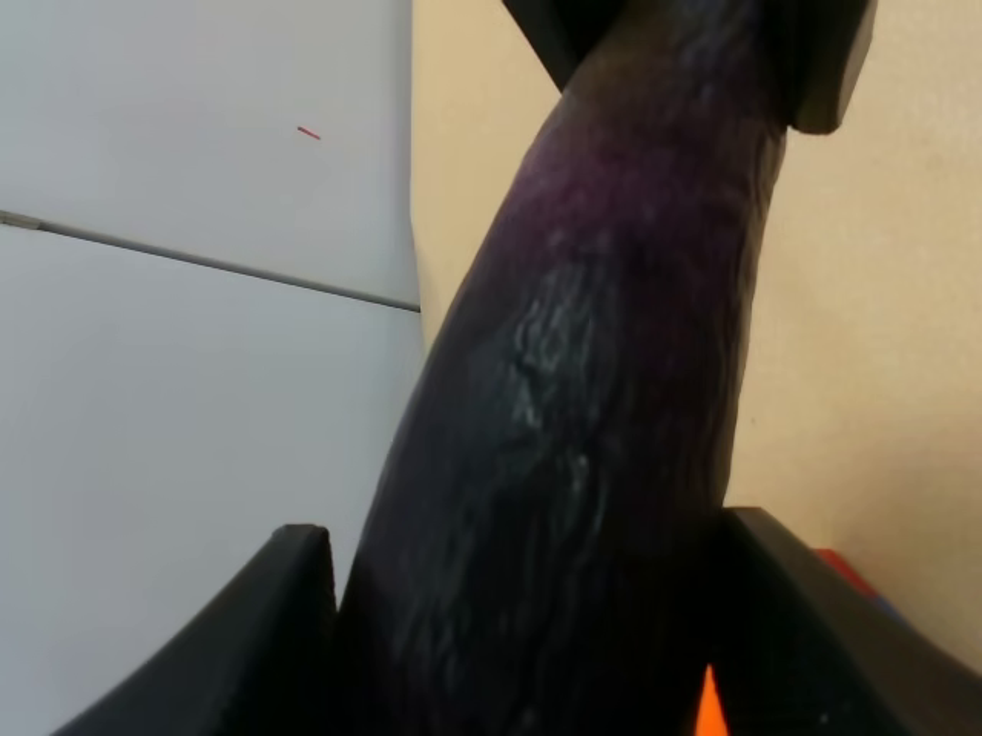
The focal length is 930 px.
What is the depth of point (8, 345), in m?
0.35
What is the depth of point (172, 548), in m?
0.38
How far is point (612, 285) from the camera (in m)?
0.10
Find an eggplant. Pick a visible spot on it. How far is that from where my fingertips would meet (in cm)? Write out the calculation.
Where the fingertips would meet: at (524, 587), depth: about 12.0 cm
Eggplant: at (523, 597), depth: about 8.6 cm
Ahead = object depth - fingertip depth = 8.6 - 12.0 = -3.4 cm
Right of the fingertips: about -0.1 cm
Down from the fingertips: about -0.7 cm
Total distance = sqrt(ahead^2 + right^2 + down^2) = sqrt((-3.4)^2 + (-0.1)^2 + (-0.7)^2) = 3.5 cm
